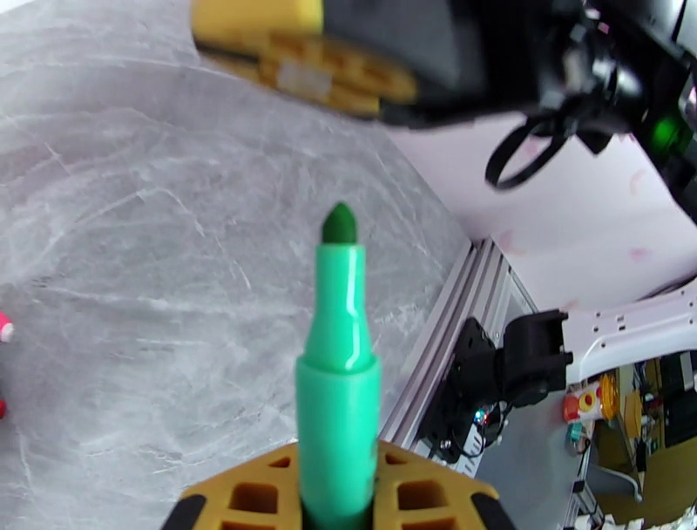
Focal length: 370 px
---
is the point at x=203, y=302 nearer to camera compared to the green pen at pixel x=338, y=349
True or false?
false
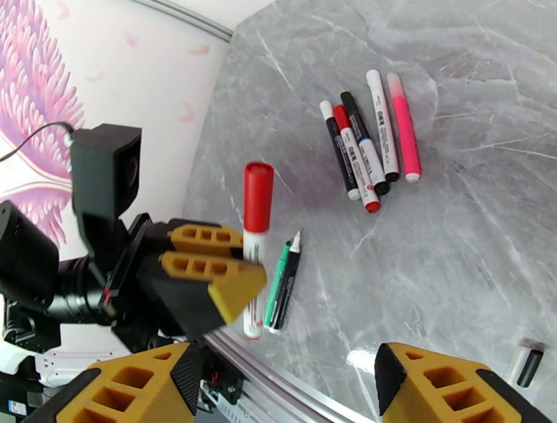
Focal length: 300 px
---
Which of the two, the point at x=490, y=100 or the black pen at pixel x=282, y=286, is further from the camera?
black pen at pixel x=282, y=286
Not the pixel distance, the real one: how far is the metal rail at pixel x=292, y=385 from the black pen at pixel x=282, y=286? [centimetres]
13.8
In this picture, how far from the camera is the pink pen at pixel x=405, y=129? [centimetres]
27.7
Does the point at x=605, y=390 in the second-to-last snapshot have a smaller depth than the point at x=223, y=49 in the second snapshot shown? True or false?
true
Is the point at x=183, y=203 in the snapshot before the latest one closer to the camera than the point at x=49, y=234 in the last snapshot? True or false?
true
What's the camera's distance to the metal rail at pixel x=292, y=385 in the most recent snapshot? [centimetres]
33.8
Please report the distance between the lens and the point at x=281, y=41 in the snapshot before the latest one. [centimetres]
6.9
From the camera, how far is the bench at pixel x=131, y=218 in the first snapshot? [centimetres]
25.6
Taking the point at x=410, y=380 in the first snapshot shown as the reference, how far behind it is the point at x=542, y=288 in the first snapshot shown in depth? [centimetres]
27.4
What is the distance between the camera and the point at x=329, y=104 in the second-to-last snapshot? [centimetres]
11.5
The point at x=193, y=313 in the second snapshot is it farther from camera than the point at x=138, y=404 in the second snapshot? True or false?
true
